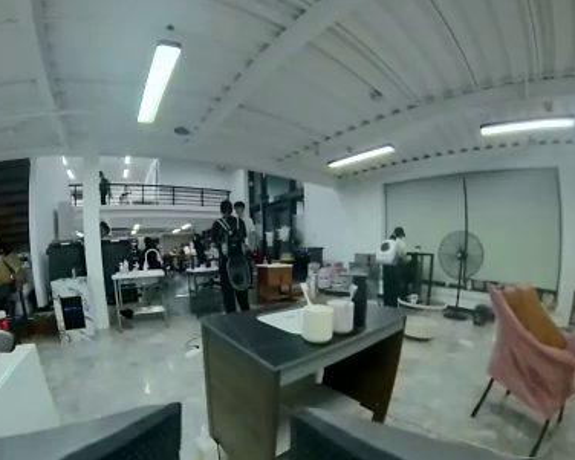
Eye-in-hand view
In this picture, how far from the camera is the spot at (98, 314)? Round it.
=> About 2.37 m.
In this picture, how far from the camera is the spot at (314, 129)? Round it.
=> About 3.64 m.
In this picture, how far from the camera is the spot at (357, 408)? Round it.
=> About 0.97 m.
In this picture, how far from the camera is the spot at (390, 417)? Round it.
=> About 1.11 m.
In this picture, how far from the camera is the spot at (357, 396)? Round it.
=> About 1.03 m.
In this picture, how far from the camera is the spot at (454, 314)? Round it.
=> About 3.50 m.
